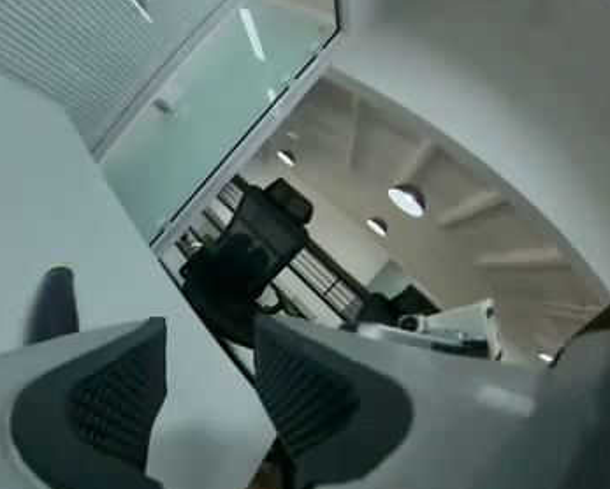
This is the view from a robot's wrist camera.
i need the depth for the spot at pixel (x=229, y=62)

179.7 cm

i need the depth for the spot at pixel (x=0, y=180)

20.0 cm

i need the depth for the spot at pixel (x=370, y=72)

189.3 cm

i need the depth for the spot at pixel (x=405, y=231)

633.3 cm

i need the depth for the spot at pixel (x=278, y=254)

177.8 cm

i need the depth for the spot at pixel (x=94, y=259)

29.8 cm

